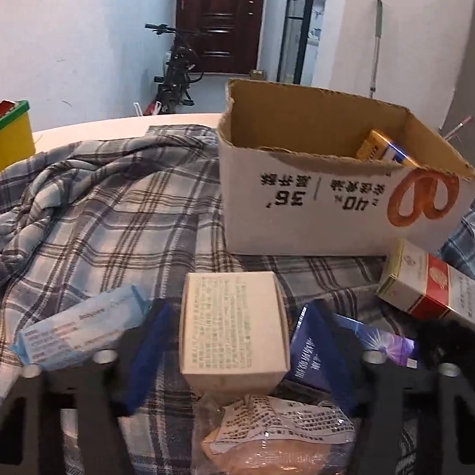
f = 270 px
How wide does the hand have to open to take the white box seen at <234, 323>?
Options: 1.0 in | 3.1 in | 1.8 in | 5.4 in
1.8 in
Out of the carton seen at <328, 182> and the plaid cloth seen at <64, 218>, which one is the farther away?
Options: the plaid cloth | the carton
the plaid cloth
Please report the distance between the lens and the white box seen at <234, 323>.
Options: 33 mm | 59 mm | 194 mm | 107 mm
107 mm
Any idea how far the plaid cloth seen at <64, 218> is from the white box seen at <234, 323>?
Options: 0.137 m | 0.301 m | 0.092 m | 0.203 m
0.203 m
